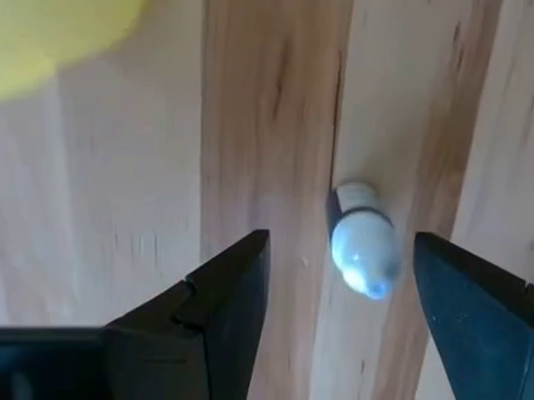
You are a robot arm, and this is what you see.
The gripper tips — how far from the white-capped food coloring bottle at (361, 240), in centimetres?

Roughly 1.2 cm.

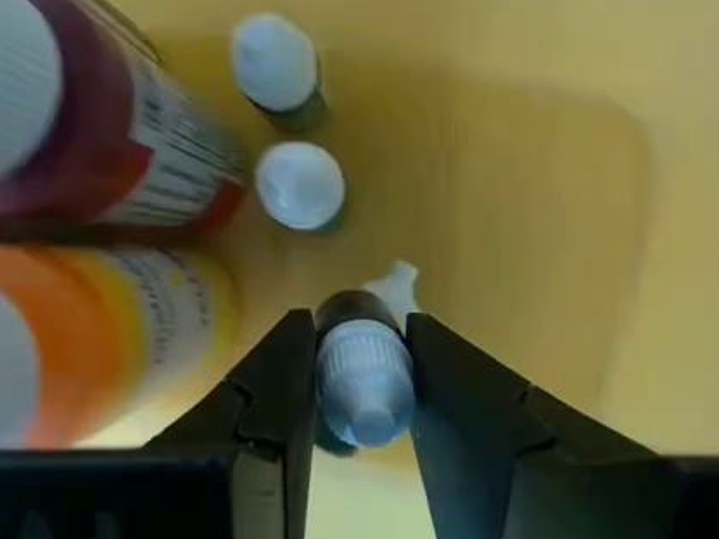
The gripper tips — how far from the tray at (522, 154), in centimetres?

Roughly 6.9 cm.

